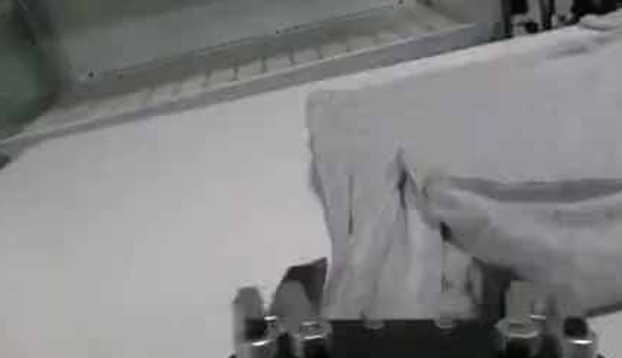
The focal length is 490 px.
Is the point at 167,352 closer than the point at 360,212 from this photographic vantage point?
Yes

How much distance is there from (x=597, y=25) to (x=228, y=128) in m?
0.444

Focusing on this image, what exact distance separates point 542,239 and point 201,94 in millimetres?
777

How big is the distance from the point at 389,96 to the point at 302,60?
54.2 cm

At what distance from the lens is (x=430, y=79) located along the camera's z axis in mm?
500

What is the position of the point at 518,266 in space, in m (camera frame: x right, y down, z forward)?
(0.102, 0.043, 0.228)

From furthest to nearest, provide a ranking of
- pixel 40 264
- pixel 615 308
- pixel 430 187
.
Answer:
pixel 40 264 → pixel 430 187 → pixel 615 308

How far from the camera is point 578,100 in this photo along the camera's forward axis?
1.226ft

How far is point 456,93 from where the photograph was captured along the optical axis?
45.4cm

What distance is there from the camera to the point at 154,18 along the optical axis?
1220mm

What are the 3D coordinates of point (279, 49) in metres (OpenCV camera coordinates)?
(-0.069, -0.297, 1.112)

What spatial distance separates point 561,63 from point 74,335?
1.511ft

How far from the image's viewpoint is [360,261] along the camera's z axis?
25.5 cm

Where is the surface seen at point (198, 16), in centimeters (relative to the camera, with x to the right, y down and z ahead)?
(-27.4, -40.3, 122.4)

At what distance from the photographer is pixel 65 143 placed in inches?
23.58

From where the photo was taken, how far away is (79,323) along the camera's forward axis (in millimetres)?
285

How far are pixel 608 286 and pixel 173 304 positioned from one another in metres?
0.220

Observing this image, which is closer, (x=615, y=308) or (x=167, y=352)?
(x=615, y=308)

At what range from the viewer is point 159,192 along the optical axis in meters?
0.414

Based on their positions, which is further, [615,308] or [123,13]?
[123,13]

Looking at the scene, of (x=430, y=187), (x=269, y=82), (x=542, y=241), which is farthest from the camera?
(x=269, y=82)

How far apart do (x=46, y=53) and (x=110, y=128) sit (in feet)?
2.491

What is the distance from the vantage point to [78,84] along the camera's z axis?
1.240 metres
